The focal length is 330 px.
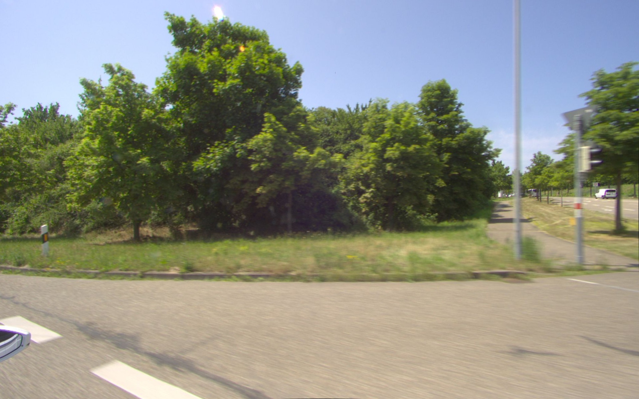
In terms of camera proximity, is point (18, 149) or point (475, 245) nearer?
point (475, 245)

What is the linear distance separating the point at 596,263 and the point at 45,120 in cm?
5548

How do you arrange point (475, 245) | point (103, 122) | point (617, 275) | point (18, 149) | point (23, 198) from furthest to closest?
point (23, 198) > point (18, 149) > point (103, 122) > point (475, 245) > point (617, 275)

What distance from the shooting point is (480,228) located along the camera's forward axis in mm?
17581

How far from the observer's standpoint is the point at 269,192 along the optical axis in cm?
1462

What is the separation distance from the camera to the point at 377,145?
1871cm

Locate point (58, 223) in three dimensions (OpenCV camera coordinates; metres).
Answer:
(-15.81, 1.02, 19.73)

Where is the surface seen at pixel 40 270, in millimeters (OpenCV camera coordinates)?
(-6668, 1484, 7801)

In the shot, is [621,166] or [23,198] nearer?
[621,166]

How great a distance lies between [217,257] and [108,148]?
8.45 meters

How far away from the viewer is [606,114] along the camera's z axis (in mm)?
12868

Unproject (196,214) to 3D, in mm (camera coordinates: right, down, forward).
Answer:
(-7114, 509, 18823)

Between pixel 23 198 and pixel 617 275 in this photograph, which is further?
pixel 23 198

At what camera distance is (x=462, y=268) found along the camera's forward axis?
7003 mm

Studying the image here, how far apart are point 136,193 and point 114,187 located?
4.08ft

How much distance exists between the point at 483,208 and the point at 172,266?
4002cm

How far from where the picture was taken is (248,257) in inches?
331

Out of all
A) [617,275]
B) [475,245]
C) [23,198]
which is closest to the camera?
[617,275]

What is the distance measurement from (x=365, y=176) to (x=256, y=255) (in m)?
13.4

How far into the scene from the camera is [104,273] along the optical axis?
7.31 meters

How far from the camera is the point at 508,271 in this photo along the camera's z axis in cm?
702

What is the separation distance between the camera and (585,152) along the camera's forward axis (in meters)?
8.38

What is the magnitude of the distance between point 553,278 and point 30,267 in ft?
40.0
